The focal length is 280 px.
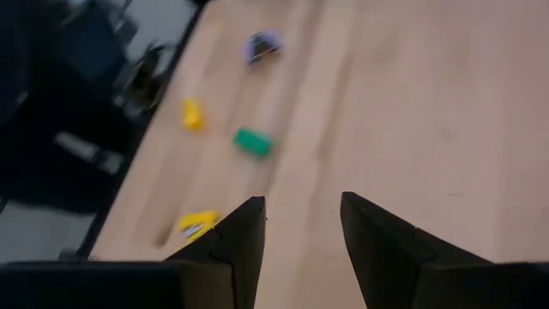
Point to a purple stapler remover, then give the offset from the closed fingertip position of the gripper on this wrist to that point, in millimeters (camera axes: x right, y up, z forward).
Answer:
(262, 45), offset (-26, 152, 226)

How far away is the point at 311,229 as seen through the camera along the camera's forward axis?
0.252 metres

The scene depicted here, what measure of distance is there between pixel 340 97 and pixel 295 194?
115mm

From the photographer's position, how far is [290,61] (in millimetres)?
337

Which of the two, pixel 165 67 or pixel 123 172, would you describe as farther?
pixel 165 67

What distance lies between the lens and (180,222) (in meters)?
0.271

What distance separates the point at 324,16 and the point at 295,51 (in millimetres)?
62

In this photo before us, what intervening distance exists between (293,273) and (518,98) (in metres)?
0.253

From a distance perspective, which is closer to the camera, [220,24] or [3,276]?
[3,276]

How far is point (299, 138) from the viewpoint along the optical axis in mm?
292

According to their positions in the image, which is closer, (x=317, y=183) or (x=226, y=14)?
(x=317, y=183)

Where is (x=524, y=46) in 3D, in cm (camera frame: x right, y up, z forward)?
(23.6, 10.4, 26.2)

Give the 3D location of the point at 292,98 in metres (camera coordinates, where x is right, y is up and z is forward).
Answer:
(0.019, 0.066, 0.314)

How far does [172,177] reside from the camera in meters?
0.319

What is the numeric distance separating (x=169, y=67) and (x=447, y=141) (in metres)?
0.349

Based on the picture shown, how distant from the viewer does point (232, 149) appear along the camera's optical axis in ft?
1.019

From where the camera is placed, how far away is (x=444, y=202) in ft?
0.753

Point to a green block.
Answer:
[253,141]

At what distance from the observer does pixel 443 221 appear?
224 mm
